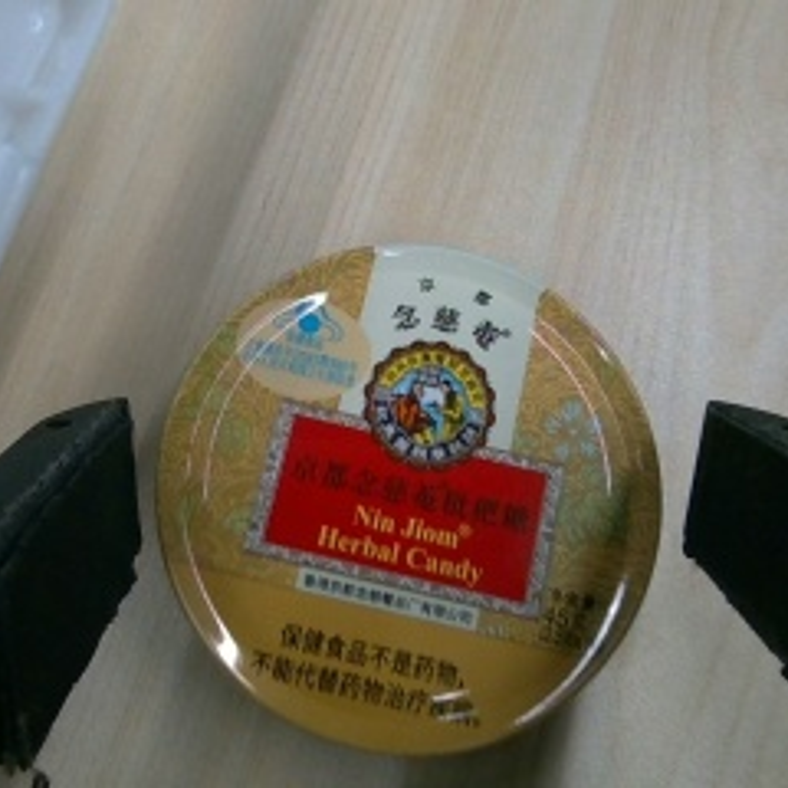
Operator: What width must the gripper clear to close on the round candy tin @ (412, 477)?
Robot: roughly 7 centimeters
Operator: How far does the camera sit from the round candy tin @ (412, 477)?
Robot: 10 centimeters or so.
